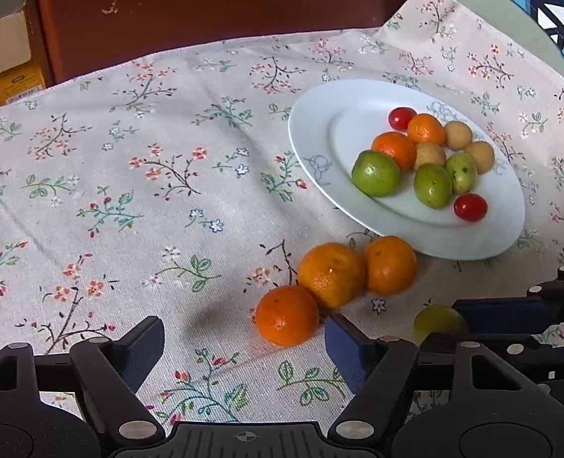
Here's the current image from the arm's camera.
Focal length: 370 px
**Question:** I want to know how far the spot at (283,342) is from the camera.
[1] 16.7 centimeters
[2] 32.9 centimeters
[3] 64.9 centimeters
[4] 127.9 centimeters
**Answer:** 1

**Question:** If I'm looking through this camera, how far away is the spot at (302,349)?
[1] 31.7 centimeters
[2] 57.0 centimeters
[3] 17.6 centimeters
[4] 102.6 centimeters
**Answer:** 3

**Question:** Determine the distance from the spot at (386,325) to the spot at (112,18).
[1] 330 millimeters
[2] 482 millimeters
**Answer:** 1

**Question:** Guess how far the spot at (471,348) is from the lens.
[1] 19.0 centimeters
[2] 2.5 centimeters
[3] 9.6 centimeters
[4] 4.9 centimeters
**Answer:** 3

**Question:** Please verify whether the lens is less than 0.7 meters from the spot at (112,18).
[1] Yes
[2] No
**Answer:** 1

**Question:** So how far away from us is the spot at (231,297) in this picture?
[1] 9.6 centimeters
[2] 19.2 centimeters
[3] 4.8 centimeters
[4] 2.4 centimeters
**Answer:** 2

